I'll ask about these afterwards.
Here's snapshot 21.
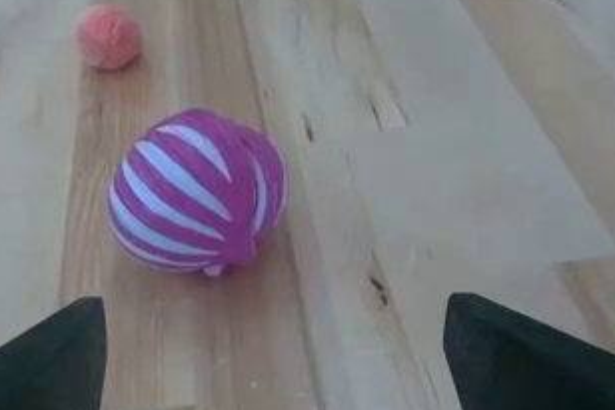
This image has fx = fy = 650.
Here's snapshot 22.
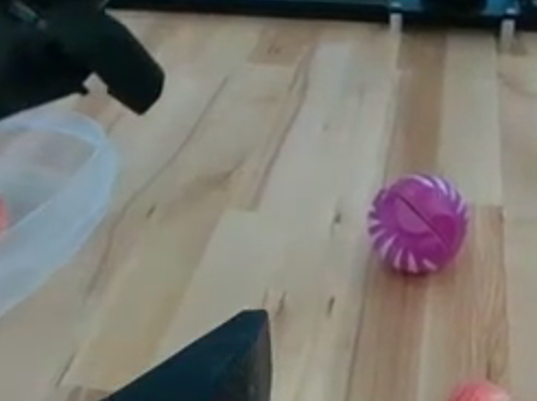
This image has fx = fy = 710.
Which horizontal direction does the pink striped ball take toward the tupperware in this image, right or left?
Left
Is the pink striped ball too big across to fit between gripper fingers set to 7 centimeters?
No
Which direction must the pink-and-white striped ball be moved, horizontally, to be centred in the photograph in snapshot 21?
Right
